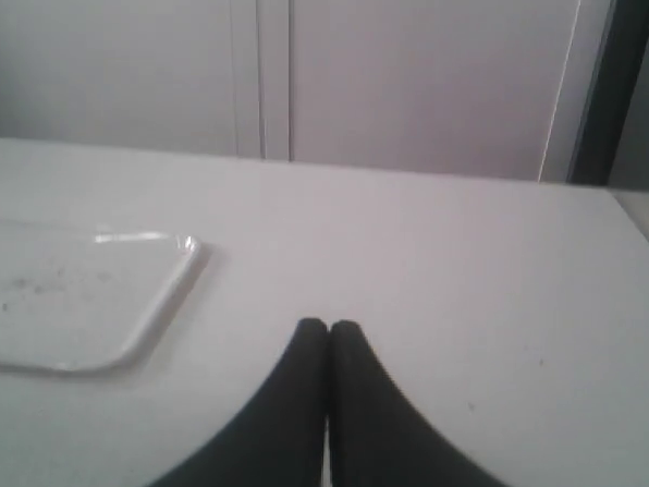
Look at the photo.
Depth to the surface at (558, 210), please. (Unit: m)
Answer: 0.636 m, roughly.
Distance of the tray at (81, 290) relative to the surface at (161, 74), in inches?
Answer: Around 30.4 in.
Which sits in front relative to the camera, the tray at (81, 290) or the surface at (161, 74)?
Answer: The tray at (81, 290) sits closer.
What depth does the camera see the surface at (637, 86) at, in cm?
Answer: Its depth is about 92.2 cm.
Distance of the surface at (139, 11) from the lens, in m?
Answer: Close to 1.063 m.
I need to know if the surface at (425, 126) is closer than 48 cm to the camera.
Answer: no
